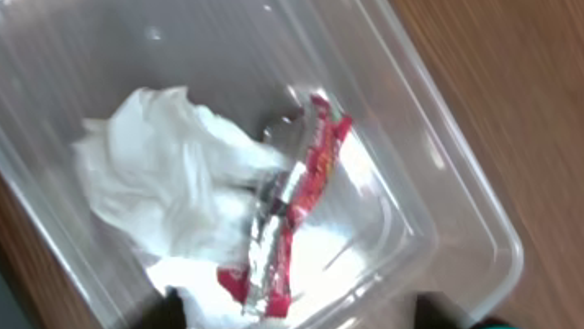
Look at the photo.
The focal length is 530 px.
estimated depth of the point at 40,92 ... 0.31 m
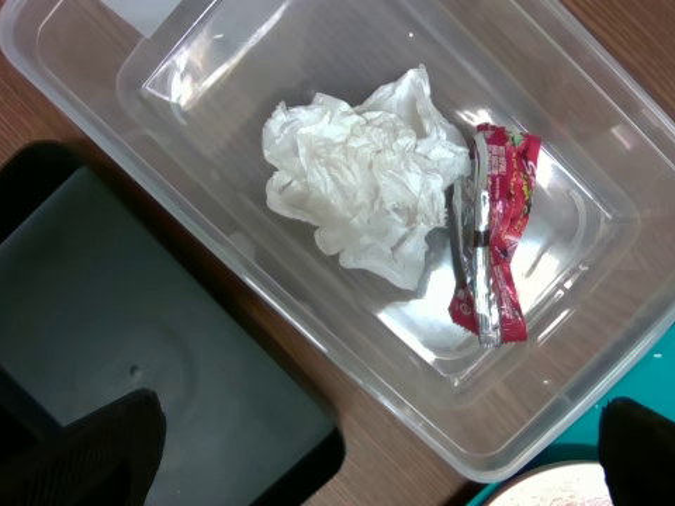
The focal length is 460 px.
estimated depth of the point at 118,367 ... 0.34 m
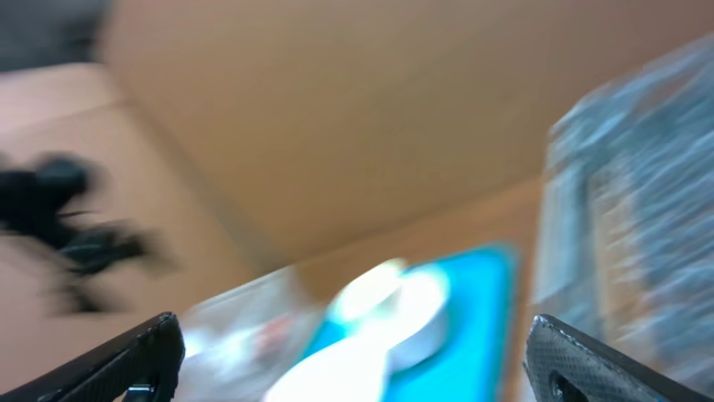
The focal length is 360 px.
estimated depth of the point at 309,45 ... 0.63 m
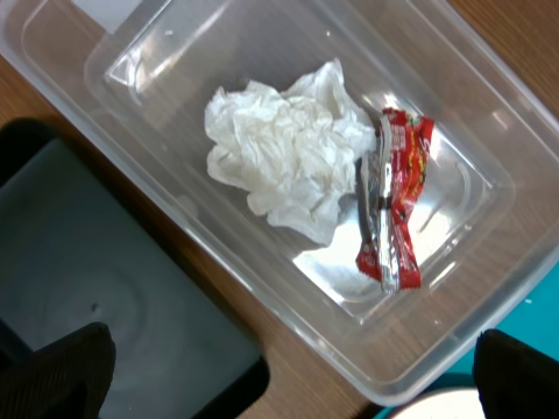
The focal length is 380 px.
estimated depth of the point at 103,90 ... 0.30 m
